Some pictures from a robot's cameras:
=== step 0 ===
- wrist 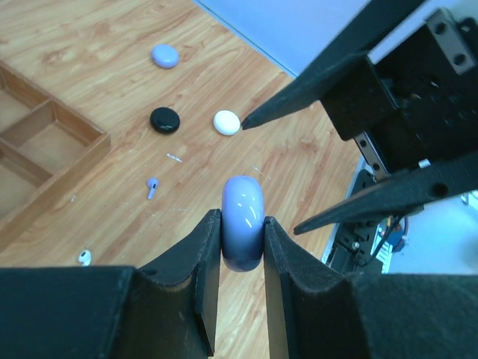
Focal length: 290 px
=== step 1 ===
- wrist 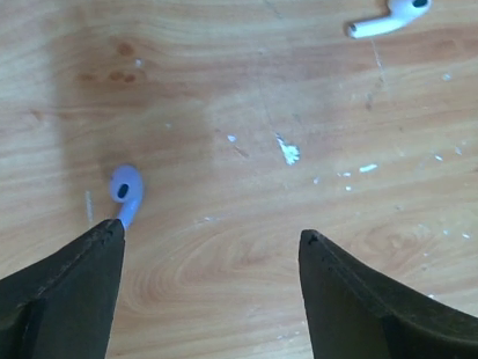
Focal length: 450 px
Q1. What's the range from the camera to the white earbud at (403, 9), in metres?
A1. The z-distance from the camera to the white earbud at (403, 9) is 0.185 m.

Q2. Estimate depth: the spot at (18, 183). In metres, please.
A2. The distance from the camera to the spot at (18, 183) comes out to 0.183 m.

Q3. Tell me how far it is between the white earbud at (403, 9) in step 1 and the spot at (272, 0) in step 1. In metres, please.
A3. The distance from the white earbud at (403, 9) in step 1 to the spot at (272, 0) in step 1 is 0.053 m.

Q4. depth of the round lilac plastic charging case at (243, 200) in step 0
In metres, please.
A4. Relative to the camera, the round lilac plastic charging case at (243, 200) in step 0 sits at a depth of 0.133 m.

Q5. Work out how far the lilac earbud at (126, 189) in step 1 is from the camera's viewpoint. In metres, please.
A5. The estimated depth of the lilac earbud at (126, 189) in step 1 from the camera is 0.192 m.

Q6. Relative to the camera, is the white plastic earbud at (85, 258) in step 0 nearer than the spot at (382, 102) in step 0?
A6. No.

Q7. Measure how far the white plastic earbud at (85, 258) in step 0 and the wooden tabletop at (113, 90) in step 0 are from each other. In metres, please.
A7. A string stretched from the white plastic earbud at (85, 258) in step 0 to the wooden tabletop at (113, 90) in step 0 would measure 0.282 m.

